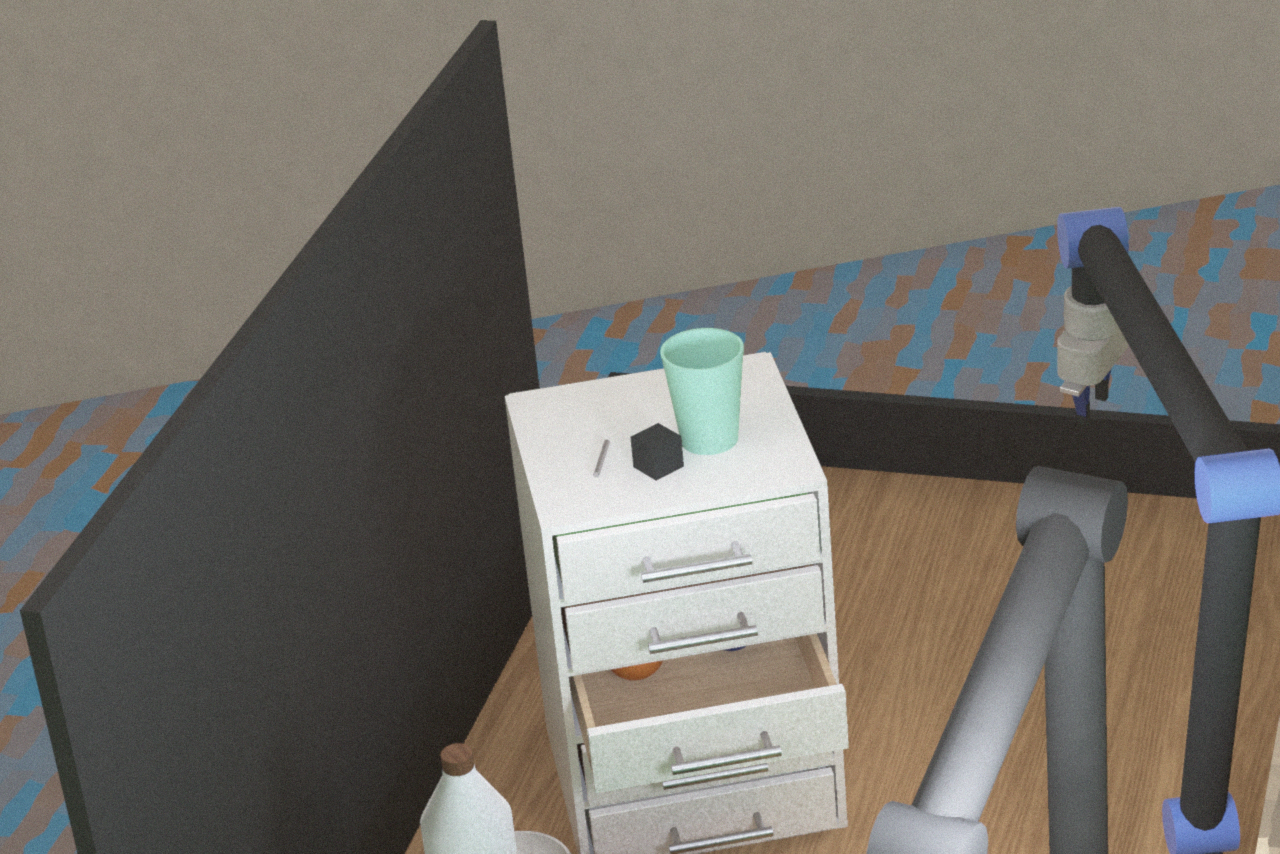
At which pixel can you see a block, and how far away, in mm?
(657, 451), 2907 mm

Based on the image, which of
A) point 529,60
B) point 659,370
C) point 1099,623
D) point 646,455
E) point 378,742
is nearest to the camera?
point 1099,623

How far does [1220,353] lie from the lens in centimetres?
561.8

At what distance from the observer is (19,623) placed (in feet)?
17.01

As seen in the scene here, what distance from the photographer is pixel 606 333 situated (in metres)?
5.88

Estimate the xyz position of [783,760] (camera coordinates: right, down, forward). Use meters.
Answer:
(0.148, 0.344, 3.048)

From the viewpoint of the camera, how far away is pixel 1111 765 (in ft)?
10.41

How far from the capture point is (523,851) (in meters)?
3.09

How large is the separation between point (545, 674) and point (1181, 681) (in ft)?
2.34

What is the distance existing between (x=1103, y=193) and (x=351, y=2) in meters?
1.63

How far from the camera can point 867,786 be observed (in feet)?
10.43

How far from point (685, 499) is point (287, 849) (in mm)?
608

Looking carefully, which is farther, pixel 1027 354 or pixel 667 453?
pixel 1027 354

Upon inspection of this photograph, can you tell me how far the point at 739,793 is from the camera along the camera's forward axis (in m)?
3.06

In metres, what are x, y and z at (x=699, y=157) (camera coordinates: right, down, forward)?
(0.118, -0.534, 5.851)

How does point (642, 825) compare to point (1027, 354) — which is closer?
point (642, 825)

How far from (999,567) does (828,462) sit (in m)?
0.31

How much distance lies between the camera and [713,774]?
3.00 m
